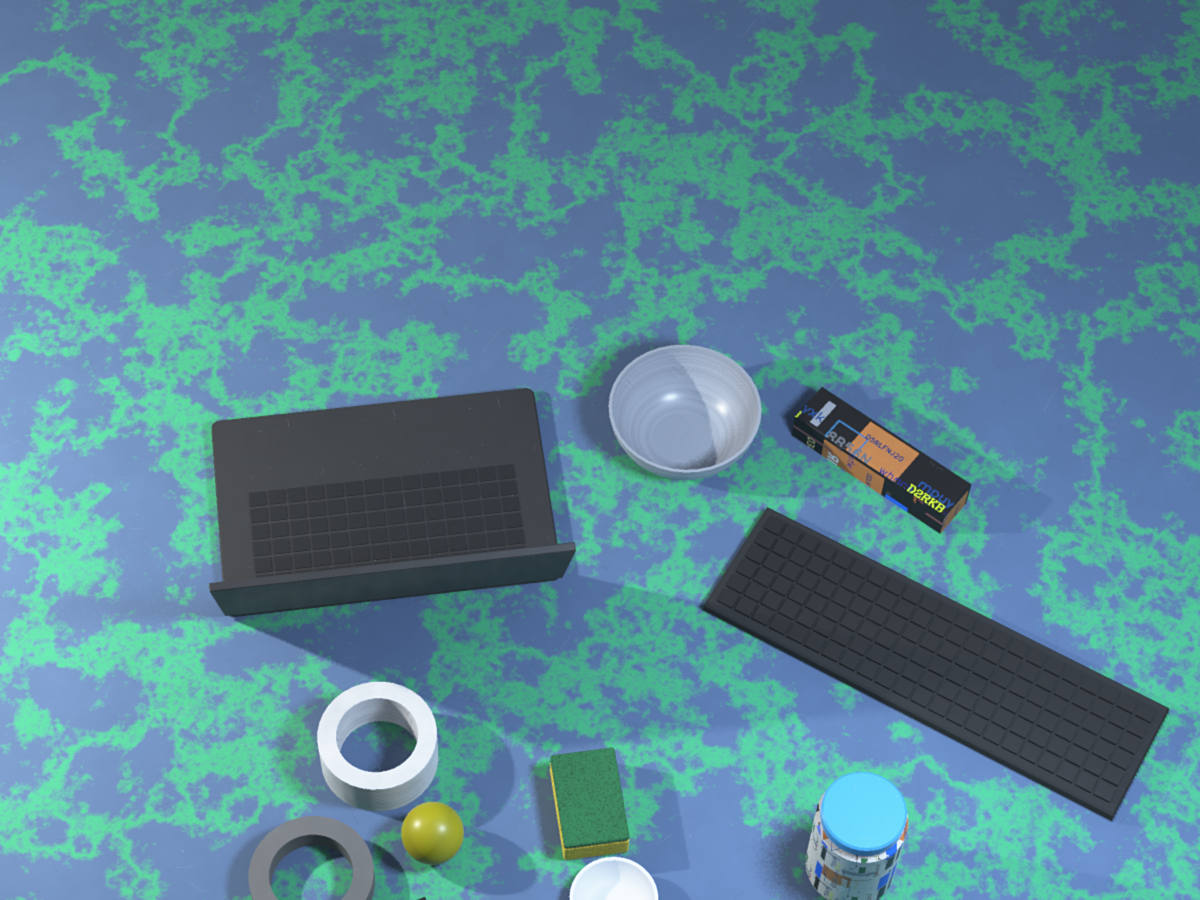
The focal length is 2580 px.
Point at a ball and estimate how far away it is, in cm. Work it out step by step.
Position in the image: (432, 833)
Edges: (401, 833), (463, 833)
Size in pixels = 463 - 401 = 62 px
True size ≈ 5.6 cm
Distance = focal length × true size / size in pixels = 2580 × 5.6 / 62 = 233.0 cm
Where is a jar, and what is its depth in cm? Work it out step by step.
Position in the image: (857, 838)
Edges: (812, 828), (902, 847)
Size in pixels = √((902 - 812)² + (847 - 828)²) = 92 px
True size ≈ 8.0 cm
Distance = focal length × true size / size in pixels = 2580 × 8.0 / 92 = 224.3 cm
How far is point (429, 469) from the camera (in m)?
2.574
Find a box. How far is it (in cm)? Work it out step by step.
Position in the image: (881, 460)
Edges: (803, 408), (958, 510)
Size in pixels = √((958 - 803)² + (510 - 408)²) = 186 px
True size ≈ 18.8 cm
Distance = focal length × true size / size in pixels = 2580 × 18.8 / 186 = 260.8 cm
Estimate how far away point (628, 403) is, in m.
2.603
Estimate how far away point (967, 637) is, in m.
2.482
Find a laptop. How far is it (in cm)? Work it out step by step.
Position in the image: (383, 503)
Edges: (218, 519), (547, 482)
Size in pixels = √((547 - 218)² + (519 - 482)²) = 331 px
True size ≈ 32.6 cm
Distance = focal length × true size / size in pixels = 2580 × 32.6 / 331 = 254.1 cm
